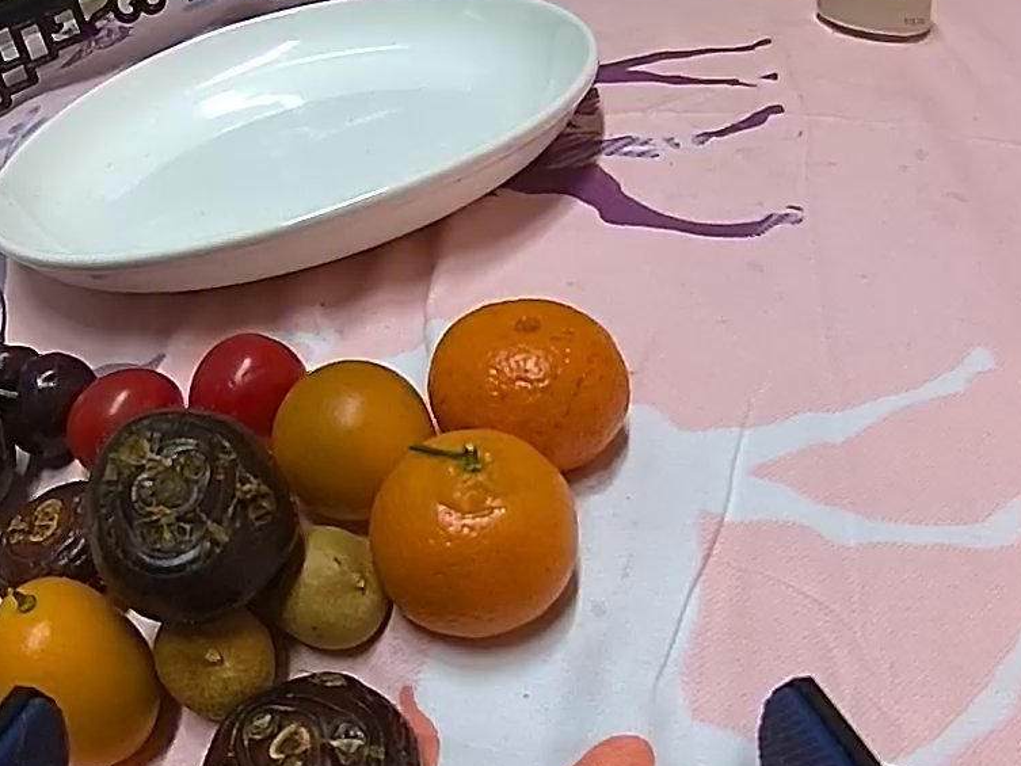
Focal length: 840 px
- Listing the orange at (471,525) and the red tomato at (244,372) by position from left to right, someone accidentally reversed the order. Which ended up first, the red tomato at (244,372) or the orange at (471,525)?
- The orange
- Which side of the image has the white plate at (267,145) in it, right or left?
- Left
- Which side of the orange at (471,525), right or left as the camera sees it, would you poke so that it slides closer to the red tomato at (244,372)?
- Right
